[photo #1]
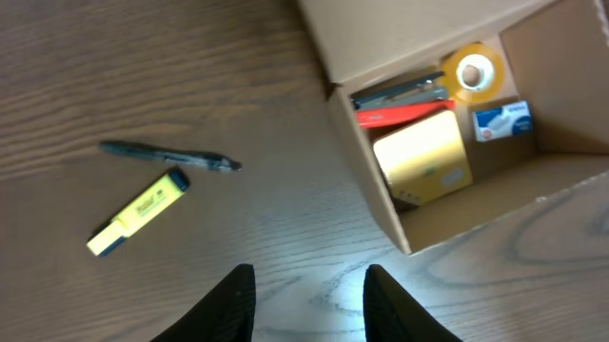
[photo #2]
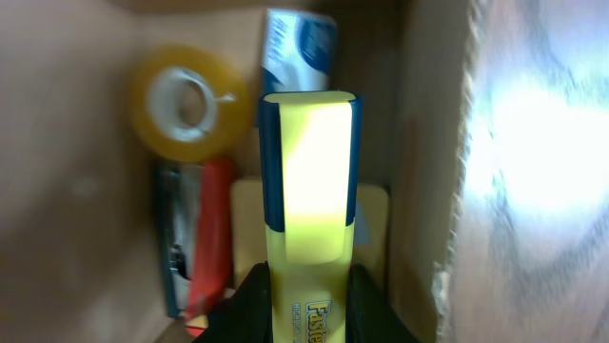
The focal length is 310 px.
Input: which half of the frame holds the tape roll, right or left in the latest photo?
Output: left
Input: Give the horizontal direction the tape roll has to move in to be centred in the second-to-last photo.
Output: left
